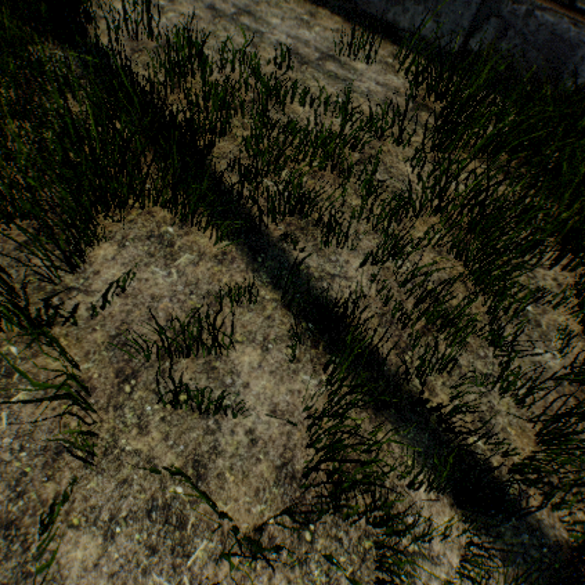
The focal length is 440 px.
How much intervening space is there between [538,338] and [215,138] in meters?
2.39

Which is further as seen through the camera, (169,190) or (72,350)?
(169,190)

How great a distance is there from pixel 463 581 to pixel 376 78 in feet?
12.5

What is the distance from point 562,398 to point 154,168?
2769 millimetres

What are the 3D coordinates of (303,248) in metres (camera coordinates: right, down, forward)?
(0.06, -0.26, 2.58)

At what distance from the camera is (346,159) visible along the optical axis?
294 centimetres

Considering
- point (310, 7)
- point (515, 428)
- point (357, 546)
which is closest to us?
point (357, 546)

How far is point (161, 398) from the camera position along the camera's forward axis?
1911mm

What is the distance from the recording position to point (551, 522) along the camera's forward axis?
2053 mm

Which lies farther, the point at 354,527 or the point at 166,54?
the point at 166,54

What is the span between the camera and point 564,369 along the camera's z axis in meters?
2.51

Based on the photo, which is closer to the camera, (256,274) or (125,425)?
(125,425)

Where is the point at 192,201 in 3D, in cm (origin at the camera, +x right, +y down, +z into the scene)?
(-56, -52, 249)

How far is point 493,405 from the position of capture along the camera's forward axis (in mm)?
2326

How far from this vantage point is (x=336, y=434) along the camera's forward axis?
1961 mm

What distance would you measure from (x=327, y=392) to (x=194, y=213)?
1244 millimetres

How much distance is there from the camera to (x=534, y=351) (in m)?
2.57

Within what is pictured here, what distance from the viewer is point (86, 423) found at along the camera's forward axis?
178 cm

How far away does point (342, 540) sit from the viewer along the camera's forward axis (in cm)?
186

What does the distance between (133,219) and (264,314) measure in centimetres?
98

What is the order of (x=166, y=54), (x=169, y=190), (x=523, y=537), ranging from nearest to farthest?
(x=523, y=537) → (x=169, y=190) → (x=166, y=54)

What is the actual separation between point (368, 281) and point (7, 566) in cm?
206

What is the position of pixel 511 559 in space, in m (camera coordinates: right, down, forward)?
(0.93, 1.13, 1.94)
